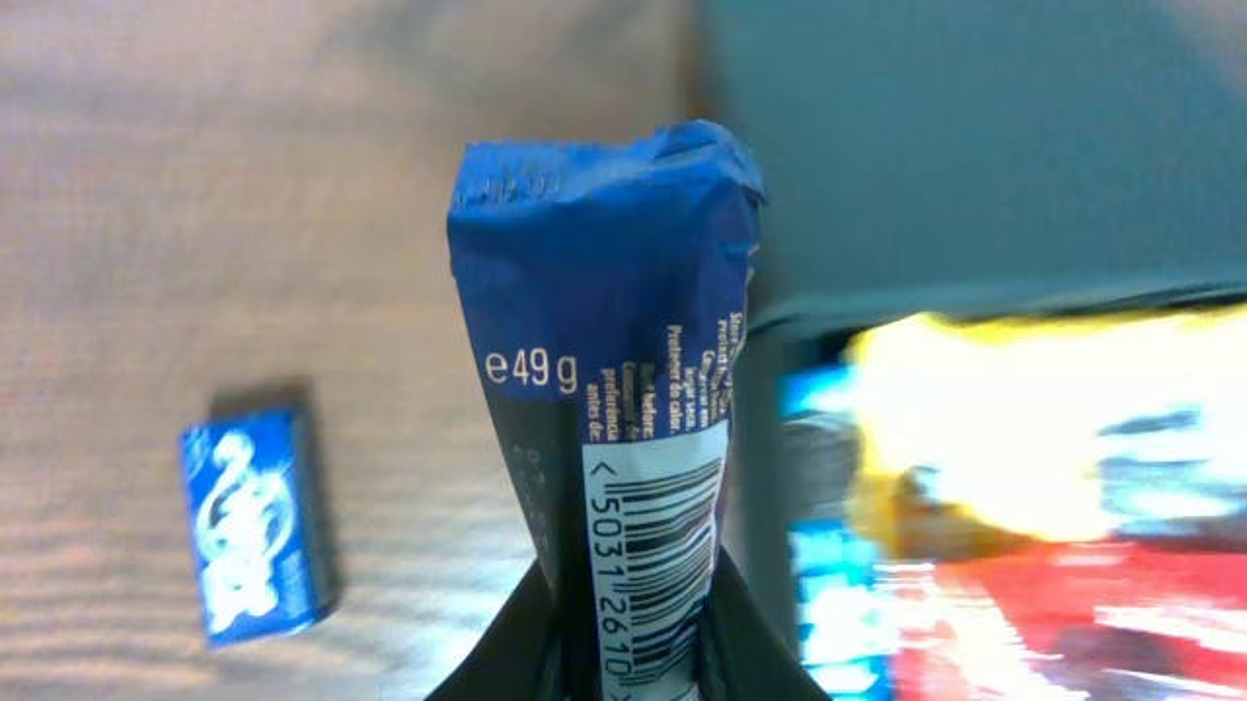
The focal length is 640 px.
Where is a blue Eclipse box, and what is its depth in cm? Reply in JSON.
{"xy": [244, 460], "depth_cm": 21.8}
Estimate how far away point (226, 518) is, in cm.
21.6
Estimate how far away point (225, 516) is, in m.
0.216
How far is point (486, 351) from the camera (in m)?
0.062
